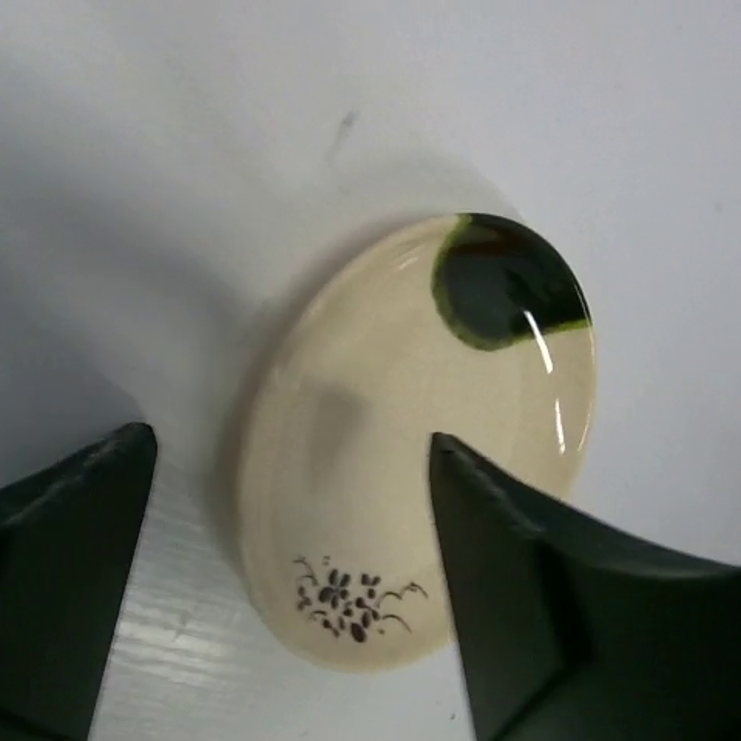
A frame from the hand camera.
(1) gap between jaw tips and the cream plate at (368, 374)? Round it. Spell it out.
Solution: Four centimetres.
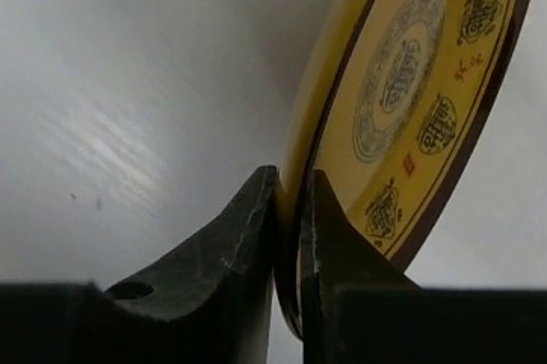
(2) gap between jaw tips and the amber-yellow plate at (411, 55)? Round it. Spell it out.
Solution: Six centimetres.
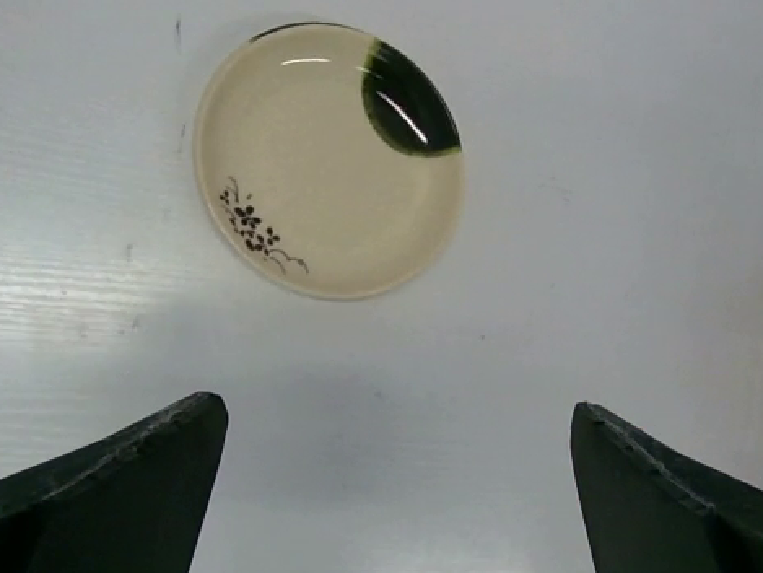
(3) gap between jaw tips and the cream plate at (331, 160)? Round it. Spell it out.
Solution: Twenty-five centimetres.
